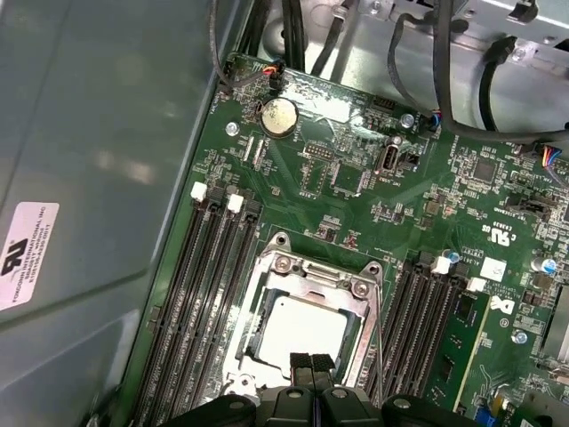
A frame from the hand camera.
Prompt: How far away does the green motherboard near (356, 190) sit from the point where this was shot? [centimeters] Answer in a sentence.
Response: It's 20.3 cm away.

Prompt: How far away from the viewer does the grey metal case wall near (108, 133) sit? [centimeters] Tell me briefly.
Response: 11.6 cm or so.

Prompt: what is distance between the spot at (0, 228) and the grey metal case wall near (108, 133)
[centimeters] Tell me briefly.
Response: Around 4.5 cm, point to point.

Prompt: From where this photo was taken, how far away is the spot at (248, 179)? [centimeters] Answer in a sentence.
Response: I'd estimate 20.3 cm.

